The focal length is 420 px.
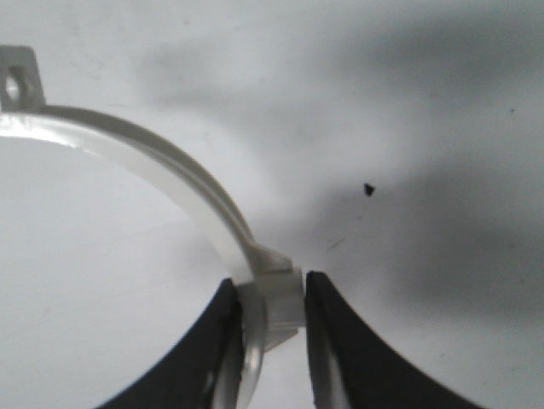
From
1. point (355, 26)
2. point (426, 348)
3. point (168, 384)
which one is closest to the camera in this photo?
point (168, 384)

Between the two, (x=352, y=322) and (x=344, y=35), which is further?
(x=344, y=35)

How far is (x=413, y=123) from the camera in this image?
162mm

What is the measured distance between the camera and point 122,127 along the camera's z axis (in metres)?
0.109

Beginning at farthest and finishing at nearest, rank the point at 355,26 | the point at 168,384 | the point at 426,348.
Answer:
1. the point at 426,348
2. the point at 355,26
3. the point at 168,384

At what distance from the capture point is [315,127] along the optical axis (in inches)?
6.51

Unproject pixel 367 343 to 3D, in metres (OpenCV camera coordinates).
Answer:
(0.018, 0.026, 0.079)

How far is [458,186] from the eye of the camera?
16.7cm

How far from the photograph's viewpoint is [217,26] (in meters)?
0.158

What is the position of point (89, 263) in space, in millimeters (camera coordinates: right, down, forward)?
(-81, 26, 188)

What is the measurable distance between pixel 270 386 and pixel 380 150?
4.60 inches

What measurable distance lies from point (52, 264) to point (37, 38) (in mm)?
95

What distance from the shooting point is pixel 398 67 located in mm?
158

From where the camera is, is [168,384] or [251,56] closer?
[168,384]

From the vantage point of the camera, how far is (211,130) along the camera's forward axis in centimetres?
16.8

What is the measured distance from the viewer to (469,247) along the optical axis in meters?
0.172

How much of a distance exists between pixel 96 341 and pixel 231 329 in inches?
5.28

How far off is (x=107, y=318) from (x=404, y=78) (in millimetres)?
164

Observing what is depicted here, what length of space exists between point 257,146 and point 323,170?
0.093 ft

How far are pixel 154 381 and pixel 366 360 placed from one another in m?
0.036

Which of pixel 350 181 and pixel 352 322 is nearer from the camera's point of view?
pixel 352 322

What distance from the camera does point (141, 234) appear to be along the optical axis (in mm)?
182

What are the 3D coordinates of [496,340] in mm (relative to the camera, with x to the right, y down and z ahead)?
(95, 57, 181)
